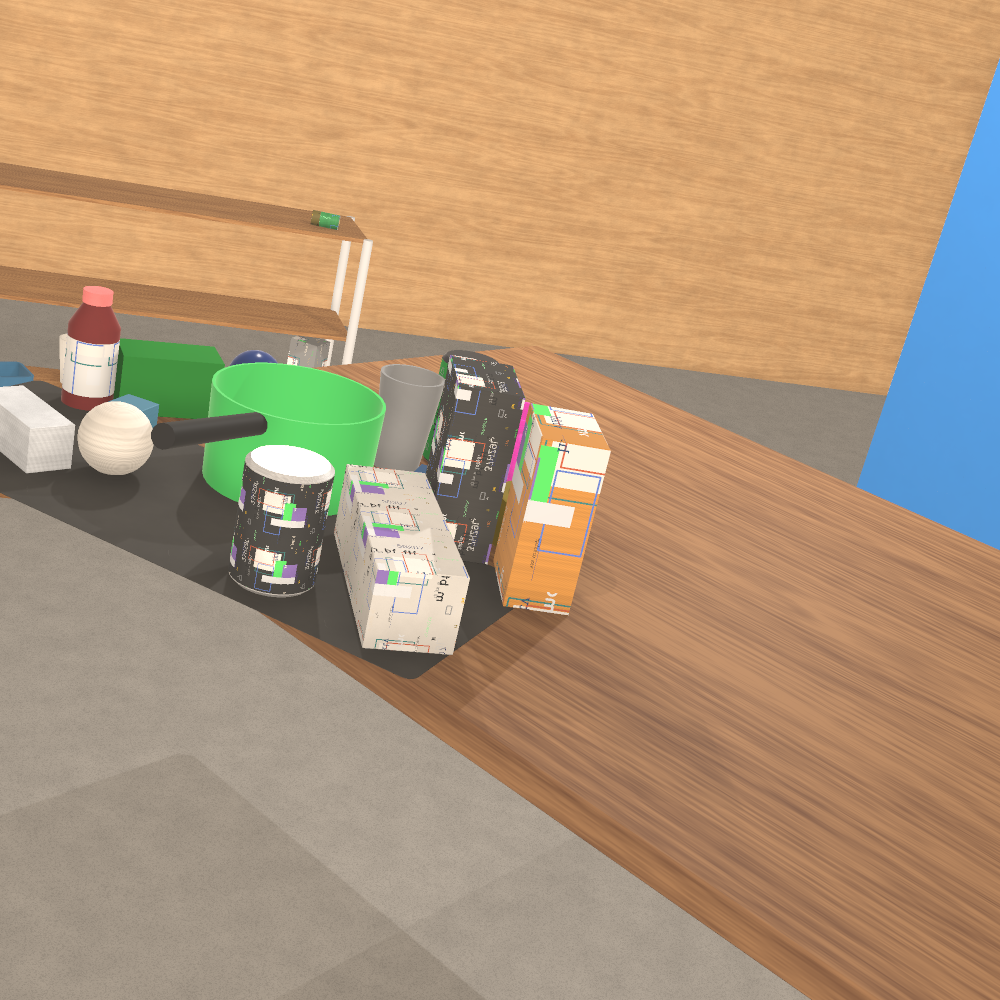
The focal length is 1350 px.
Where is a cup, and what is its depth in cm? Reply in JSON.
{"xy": [406, 414], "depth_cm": 140.1}
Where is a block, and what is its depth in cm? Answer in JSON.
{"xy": [34, 432], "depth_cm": 122.7}
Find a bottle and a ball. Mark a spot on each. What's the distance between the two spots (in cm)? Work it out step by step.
Bottle: pixel (91, 351), depth ~ 139.0 cm
Ball: pixel (115, 438), depth ~ 123.6 cm
Offset across the image ~ 11.9 cm
Depth offset = 139.0 - 123.6 = 15.4 cm
Total distance = sqrt(offset across the image**2 + depth offset**2) = sqrt(11.9**2 + 15.4**2) = 19.5 cm
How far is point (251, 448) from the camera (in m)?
1.26
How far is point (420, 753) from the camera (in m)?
2.41
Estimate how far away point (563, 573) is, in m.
1.19
